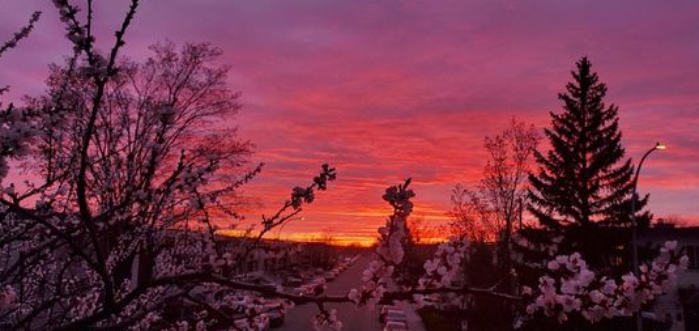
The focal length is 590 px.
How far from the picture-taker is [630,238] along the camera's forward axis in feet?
86.9

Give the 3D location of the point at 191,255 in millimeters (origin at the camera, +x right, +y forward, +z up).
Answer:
(-4924, 18318, -2811)

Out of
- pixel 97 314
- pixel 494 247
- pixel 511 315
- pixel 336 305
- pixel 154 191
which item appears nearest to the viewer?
pixel 97 314

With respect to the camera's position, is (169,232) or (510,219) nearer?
(169,232)

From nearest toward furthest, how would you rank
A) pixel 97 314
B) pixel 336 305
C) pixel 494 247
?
pixel 97 314
pixel 494 247
pixel 336 305

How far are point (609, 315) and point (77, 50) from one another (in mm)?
4149

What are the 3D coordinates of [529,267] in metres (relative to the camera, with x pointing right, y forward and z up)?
(8.35, 27.09, -4.72)

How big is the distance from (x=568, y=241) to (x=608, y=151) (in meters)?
4.65

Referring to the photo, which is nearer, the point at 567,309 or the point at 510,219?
the point at 567,309

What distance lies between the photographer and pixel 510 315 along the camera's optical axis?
24.2 metres

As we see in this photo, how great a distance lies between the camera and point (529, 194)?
90.9 ft

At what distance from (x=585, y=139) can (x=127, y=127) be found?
2012 cm

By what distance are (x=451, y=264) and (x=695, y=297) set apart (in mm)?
30929

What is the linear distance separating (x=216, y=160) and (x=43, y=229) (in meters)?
2.14

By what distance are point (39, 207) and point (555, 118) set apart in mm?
25681

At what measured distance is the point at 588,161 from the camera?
27350 millimetres

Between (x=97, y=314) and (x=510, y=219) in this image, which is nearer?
(x=97, y=314)

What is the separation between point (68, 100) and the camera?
29.0 ft

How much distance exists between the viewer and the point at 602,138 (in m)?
27.4

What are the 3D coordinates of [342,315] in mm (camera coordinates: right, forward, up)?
(-500, 45492, -11657)

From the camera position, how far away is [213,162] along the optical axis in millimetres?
6700

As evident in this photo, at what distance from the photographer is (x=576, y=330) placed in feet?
83.2

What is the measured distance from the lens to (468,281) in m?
27.4
